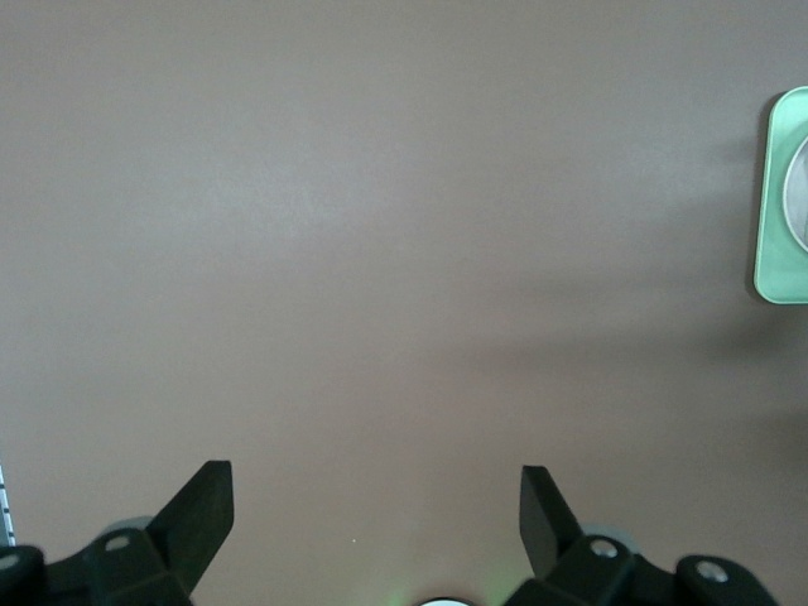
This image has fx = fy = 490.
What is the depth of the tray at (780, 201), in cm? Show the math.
True size ≈ 25.7 cm
Opposite edges: (780, 97), (780, 304)
Apparent size = 304 − 97 = 207 px
Depth = focal length × true size / apparent size = 490 × 25.7 / 207 = 60.8 cm
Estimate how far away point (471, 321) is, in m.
0.654
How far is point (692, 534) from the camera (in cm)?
68.3
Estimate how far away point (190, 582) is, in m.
0.125
